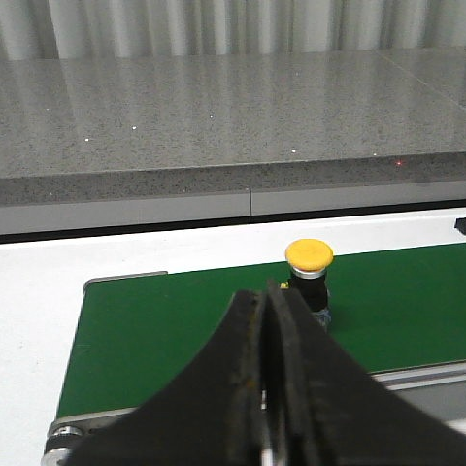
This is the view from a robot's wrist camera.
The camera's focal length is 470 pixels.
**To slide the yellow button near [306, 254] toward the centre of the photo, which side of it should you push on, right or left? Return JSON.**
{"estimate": "right"}

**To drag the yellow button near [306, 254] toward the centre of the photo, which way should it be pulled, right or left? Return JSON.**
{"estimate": "left"}

